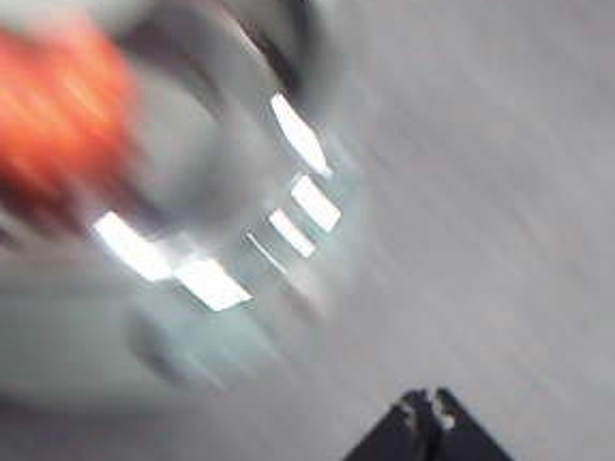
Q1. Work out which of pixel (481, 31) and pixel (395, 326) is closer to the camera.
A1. pixel (395, 326)

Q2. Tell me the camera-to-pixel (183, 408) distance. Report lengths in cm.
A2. 48 centimeters

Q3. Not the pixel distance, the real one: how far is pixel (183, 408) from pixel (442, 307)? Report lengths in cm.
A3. 14 centimeters

